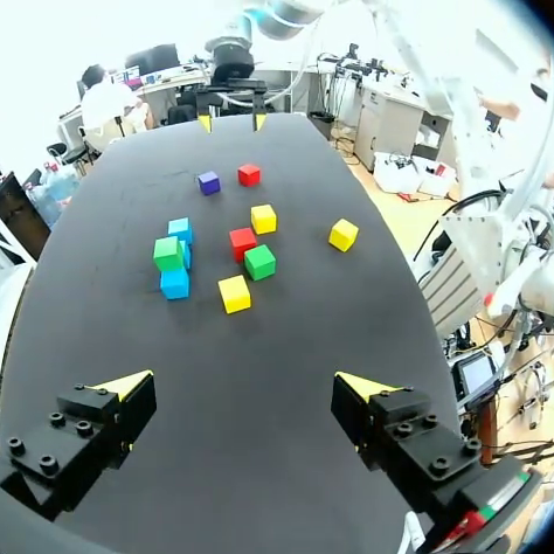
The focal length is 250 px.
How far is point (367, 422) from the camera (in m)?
0.067
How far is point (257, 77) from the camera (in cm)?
204.6
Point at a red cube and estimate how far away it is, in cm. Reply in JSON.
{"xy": [243, 239], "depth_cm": 32.8}
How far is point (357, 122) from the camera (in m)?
1.971
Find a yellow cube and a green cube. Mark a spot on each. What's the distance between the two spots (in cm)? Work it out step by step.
Yellow cube: pixel (235, 295), depth ≈ 28.3 cm
Green cube: pixel (258, 257), depth ≈ 30.9 cm
Difference across the image ≈ 5.4 cm
Depth difference = 30.9 - 28.3 = 2.6 cm
Straight-line distance = √(difference across the image² + depth difference²) = √(5.4² + 2.6²) = 6.0 cm
